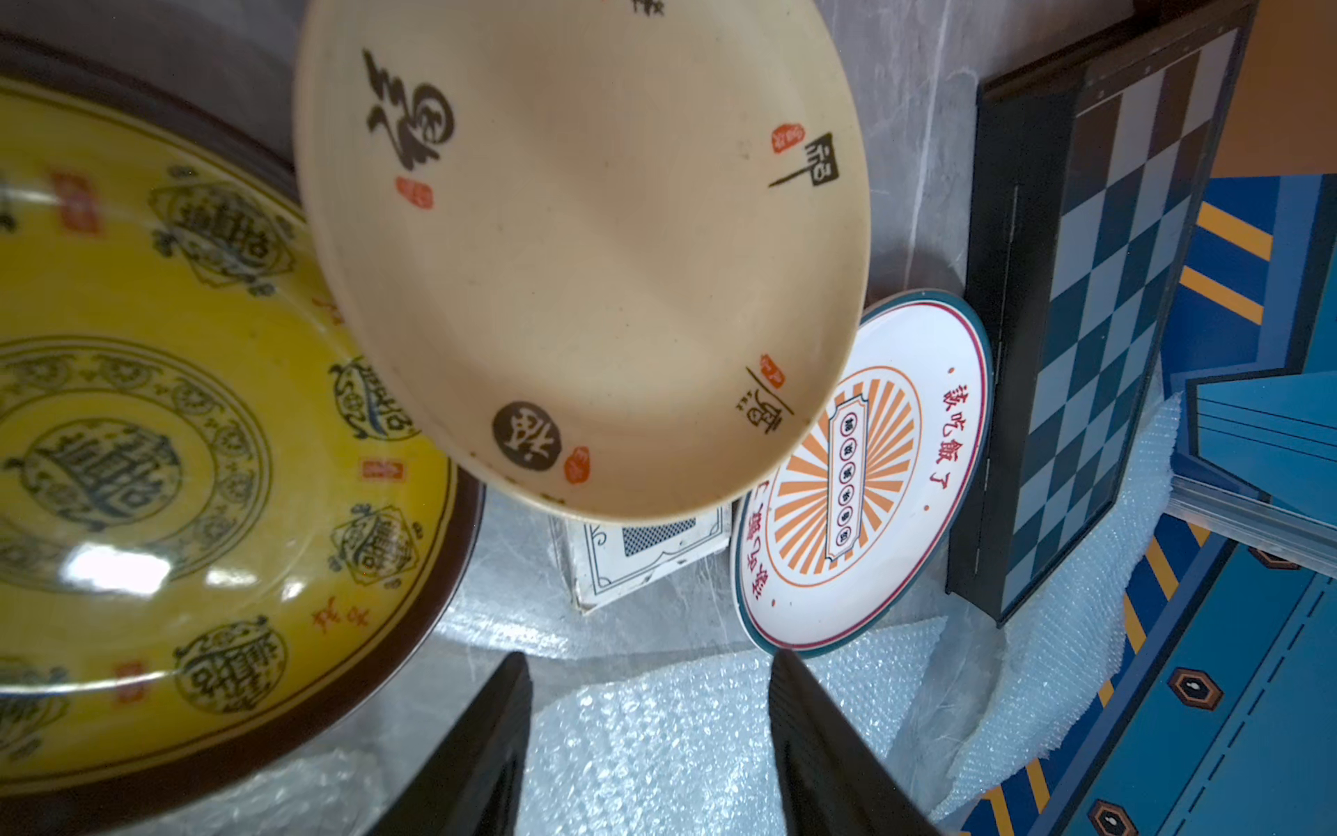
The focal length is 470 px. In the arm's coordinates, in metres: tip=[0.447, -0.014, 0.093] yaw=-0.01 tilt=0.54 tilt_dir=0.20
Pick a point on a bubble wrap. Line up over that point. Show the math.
Bubble wrap: at (652, 756)
Spot straight below the gripper: (560, 530)
Offset right in the picture ≈ 0.044 m
Offset up in the picture ≈ -0.151 m
Picture right, in the arm's axes = (cos(yaw), sin(yaw)) = (cos(-0.01), sin(-0.01)) = (1.000, -0.010)
Picture up, in the arm's axes = (-sin(yaw), cos(yaw)) = (0.010, 1.000)
Move = offset right × picture right + offset up × picture up = 0.044 × (1.000, -0.010) + (-0.151) × (0.010, 1.000) = (0.042, -0.151) m
Goal = tip + move = (0.447, -0.014) + (0.042, -0.151) = (0.489, -0.165) m
Length of the move = √(0.042² + (-0.151)²) = 0.157 m
Lined up before the move (within 0.02 m)? 0.157 ≥ 0.02, so no
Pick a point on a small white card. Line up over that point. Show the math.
Small white card: at (615, 559)
Spot straight below the gripper: (560, 530)
Offset right in the picture ≈ 0.017 m
Offset up in the picture ≈ -0.016 m
Picture right, in the arm's axes = (cos(yaw), sin(yaw)) = (cos(-0.01), sin(-0.01)) = (1.000, -0.010)
Picture up, in the arm's axes = (-sin(yaw), cos(yaw)) = (0.010, 1.000)
Move = offset right × picture right + offset up × picture up = 0.017 × (1.000, -0.010) + (-0.016) × (0.010, 1.000) = (0.017, -0.016) m
Goal = tip + move = (0.447, -0.014) + (0.017, -0.016) = (0.464, -0.030) m
Length of the move = √(0.017² + (-0.016)²) = 0.023 m
Lined up before the move (within 0.02 m)? 0.023 ≥ 0.02, so no
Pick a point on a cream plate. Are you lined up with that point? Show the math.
Cream plate: at (582, 178)
Spot straight below the gripper: (560, 530)
Offset right in the picture ≈ 0.018 m
Offset up in the picture ≈ 0.091 m
Picture right, in the arm's axes = (cos(yaw), sin(yaw)) = (cos(-0.01), sin(-0.01)) = (1.000, -0.010)
Picture up, in the arm's axes = (-sin(yaw), cos(yaw)) = (0.010, 1.000)
Move = offset right × picture right + offset up × picture up = 0.018 × (1.000, -0.010) + 0.091 × (0.010, 1.000) = (0.019, 0.091) m
Goal = tip + move = (0.447, -0.014) + (0.019, 0.091) = (0.466, 0.077) m
Length of the move = √(0.019² + 0.091²) = 0.093 m
Lined up (within 0.02 m)? 0.093 ≥ 0.02, so no
